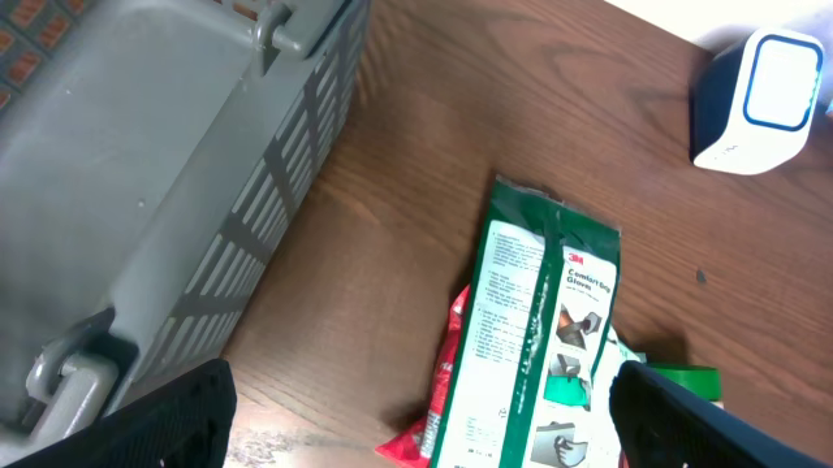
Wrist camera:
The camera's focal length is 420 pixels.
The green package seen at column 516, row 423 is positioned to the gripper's right.
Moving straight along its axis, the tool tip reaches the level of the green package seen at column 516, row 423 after 16.1 cm.
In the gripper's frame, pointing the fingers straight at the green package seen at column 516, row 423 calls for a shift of 7.6 cm right and 20.6 cm down.
